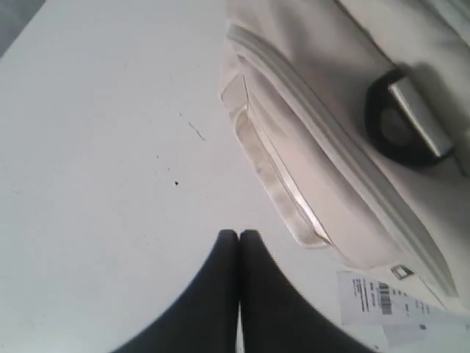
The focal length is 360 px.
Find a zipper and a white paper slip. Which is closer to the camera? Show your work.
Zipper: pixel (360, 170), depth ≈ 17.4 cm
White paper slip: pixel (369, 301), depth ≈ 34.2 cm
Comparison: 17.4 < 34.2
Closer: zipper
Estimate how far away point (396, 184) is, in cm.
17.0
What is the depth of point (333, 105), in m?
0.180
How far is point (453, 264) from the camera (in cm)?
16.2
